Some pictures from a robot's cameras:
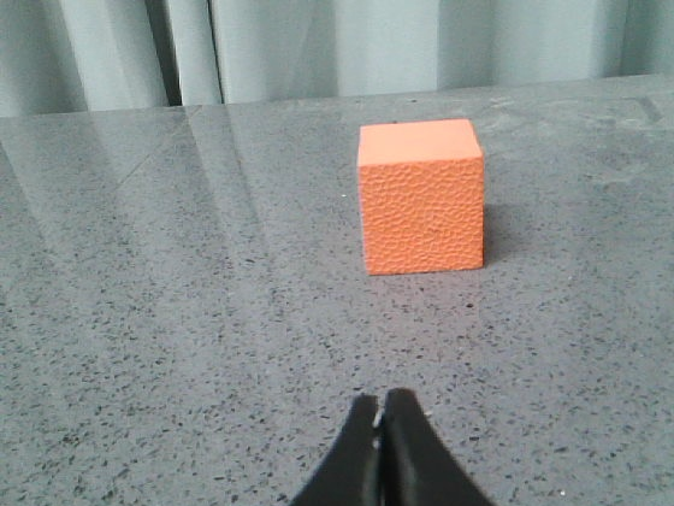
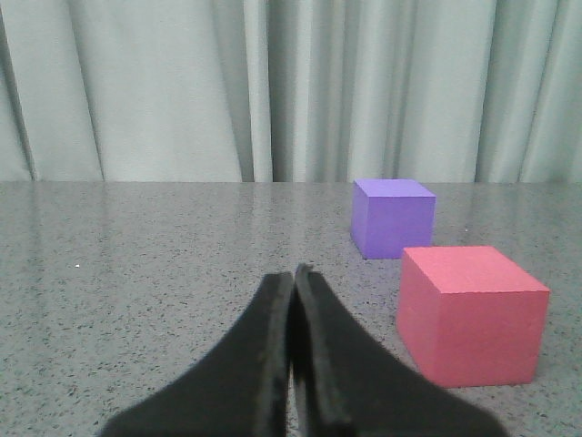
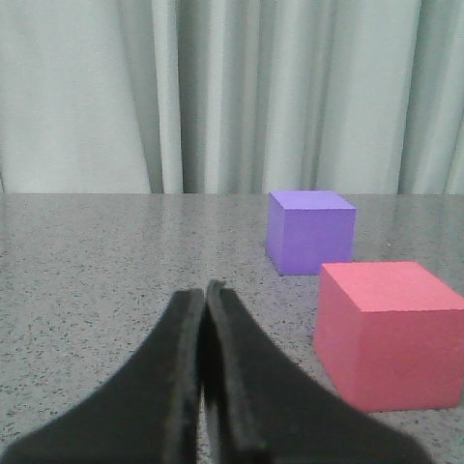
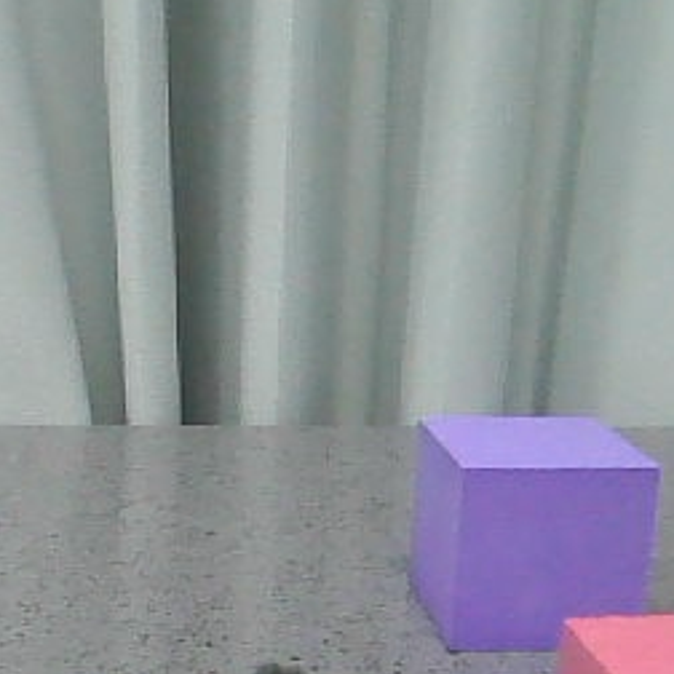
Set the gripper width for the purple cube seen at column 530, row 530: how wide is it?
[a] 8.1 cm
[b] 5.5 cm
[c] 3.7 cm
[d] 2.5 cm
[a]
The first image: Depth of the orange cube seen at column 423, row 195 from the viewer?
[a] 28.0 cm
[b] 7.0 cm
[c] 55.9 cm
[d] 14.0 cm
[a]
